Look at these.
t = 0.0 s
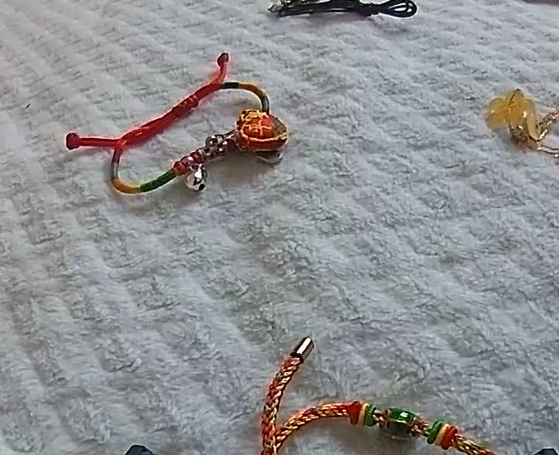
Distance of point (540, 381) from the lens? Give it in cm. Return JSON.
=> {"result_cm": 11.2}
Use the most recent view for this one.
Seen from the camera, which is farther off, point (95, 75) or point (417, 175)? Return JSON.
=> {"result": "point (95, 75)"}
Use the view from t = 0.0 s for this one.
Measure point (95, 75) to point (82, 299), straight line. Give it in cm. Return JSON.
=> {"result_cm": 15.2}
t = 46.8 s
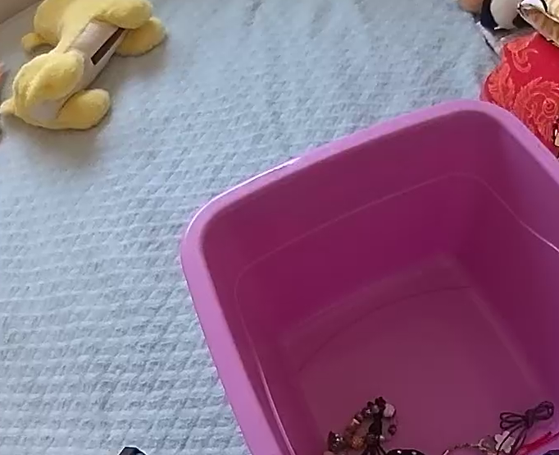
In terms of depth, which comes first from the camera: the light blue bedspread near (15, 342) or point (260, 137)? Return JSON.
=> {"result": "light blue bedspread near (15, 342)"}
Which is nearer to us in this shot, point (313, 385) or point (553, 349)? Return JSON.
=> {"result": "point (553, 349)"}
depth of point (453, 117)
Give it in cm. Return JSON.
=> {"result_cm": 33.6}
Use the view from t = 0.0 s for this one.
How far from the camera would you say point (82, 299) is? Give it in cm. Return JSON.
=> {"result_cm": 14.7}
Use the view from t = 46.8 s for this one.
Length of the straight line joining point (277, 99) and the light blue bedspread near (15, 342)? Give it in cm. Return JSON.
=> {"result_cm": 41.9}
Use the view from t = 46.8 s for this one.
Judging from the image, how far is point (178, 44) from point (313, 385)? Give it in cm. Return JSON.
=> {"result_cm": 53.4}
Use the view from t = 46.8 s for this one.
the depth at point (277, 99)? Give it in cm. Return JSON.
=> {"result_cm": 61.5}
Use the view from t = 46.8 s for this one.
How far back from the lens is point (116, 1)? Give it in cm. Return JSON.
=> {"result_cm": 66.0}
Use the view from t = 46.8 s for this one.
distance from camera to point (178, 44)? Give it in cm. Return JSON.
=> {"result_cm": 71.1}
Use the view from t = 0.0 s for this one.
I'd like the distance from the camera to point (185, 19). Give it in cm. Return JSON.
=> {"result_cm": 28.8}
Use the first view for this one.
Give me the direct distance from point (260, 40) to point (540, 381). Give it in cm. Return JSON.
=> {"result_cm": 21.1}
